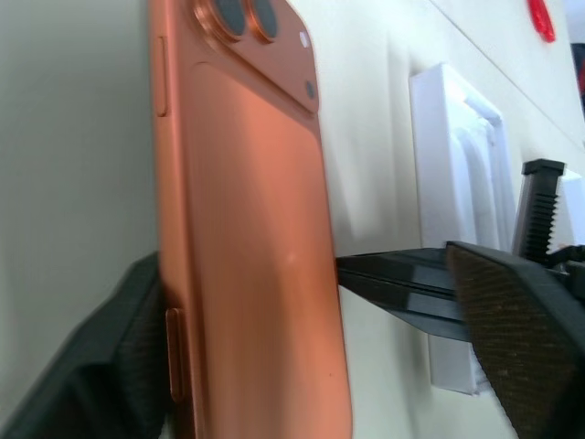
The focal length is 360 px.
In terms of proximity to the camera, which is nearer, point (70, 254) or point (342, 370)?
point (70, 254)

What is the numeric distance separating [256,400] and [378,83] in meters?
0.177

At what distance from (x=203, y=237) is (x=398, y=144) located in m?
0.158

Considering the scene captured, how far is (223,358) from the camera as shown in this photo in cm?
7.5

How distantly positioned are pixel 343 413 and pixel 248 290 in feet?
0.213

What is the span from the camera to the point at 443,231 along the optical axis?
19.8cm

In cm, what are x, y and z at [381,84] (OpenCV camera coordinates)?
(5.0, -7.7, 20.4)

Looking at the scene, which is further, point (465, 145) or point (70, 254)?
point (465, 145)

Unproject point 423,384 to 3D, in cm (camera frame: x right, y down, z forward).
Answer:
(6.7, 8.5, 18.4)

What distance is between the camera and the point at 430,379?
0.618ft

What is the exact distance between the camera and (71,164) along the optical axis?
89 mm

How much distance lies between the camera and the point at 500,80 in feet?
1.154

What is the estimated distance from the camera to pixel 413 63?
0.769 ft

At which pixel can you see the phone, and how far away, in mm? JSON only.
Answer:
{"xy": [248, 238], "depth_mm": 92}

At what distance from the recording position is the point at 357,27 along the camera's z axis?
0.647ft

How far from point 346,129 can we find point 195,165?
0.376 feet

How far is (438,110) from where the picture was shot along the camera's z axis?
20.8 centimetres

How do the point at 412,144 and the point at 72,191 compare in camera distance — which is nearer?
the point at 72,191
